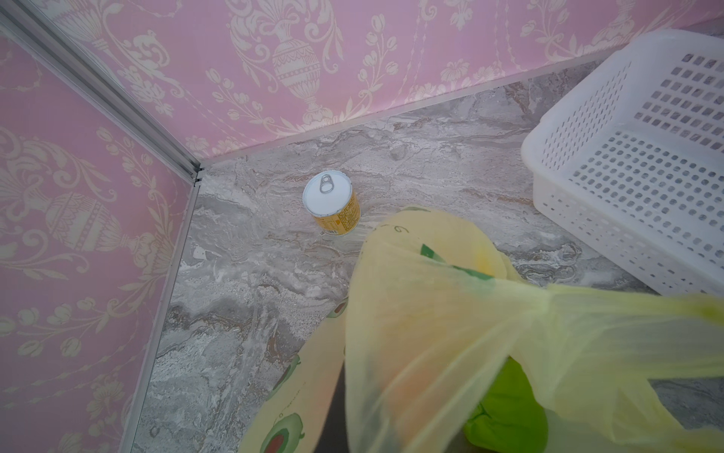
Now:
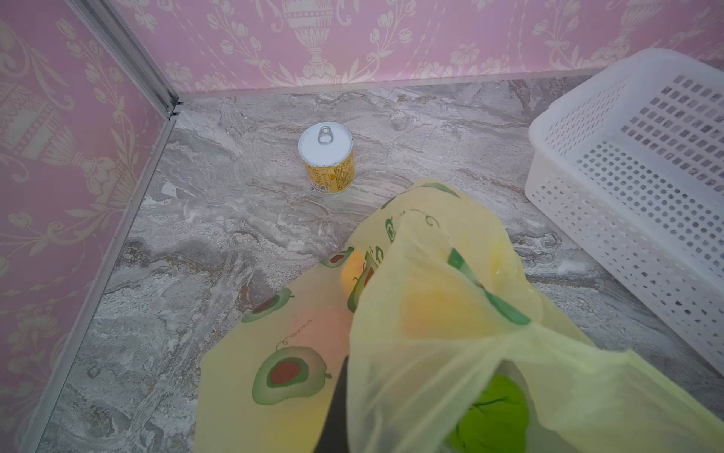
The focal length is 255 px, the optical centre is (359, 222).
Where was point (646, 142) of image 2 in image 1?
[665, 126]
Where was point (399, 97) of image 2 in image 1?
[395, 126]
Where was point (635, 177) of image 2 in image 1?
[657, 166]
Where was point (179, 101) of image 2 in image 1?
[200, 167]
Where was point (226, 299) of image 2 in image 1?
[256, 352]
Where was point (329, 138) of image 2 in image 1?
[330, 186]
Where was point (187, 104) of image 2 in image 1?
[207, 169]
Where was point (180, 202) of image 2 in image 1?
[210, 263]
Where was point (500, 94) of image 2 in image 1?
[497, 102]
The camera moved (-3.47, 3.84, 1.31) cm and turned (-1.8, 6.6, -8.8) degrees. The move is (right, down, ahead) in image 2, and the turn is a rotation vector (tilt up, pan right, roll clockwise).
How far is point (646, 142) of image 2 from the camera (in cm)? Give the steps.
In image 1: (665, 126)
Lens distortion: small
Corrected for the turn = (665, 126) rotated by (1.8, -6.6, 8.8) degrees = (614, 170)
Parallax in x = 614 - 646 = -32 px
Pixels from centre = 614 - 359 = 255 px
Depth = (focal length * move right - pixels from centre * move ahead) / parallax = (255 * (-3.47) - 255 * 1.31) / (-32) = (-884.85 - 334.05) / (-32) = -1218.9 / (-32) = 38.1 cm
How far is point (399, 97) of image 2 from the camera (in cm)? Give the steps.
In image 1: (395, 126)
Lens distortion: small, but non-square pixels can throw off triangulation
Estimated depth: about 47.2 cm
